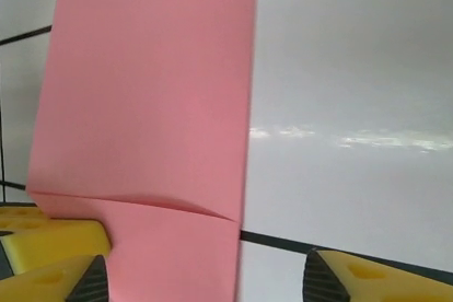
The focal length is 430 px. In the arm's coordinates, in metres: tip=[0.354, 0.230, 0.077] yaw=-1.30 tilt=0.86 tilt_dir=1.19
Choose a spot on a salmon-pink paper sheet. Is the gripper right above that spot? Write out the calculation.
Salmon-pink paper sheet: pixel (139, 149)
Going straight down, the gripper lands at: (341, 220)
Error right in the picture ~ -0.095 m
Error up in the picture ~ 0.021 m
Picture right, in the arm's axes = (cos(yaw), sin(yaw)) = (cos(-1.30), sin(-1.30)) = (0.267, -0.964)
Picture up, in the arm's axes = (-sin(yaw), cos(yaw)) = (0.964, 0.267)
Move = error right * picture right + error up * picture up = -0.095 * (0.267, -0.964) + 0.021 * (0.964, 0.267) = (-0.005, 0.097) m
Target = tip + move = (0.354, 0.230) + (-0.005, 0.097) = (0.349, 0.327) m
Distance to move = sqrt((-0.005)**2 + 0.097**2) = 0.097 m
Lined up (within 0.02 m)? 0.097 >= 0.02, so no
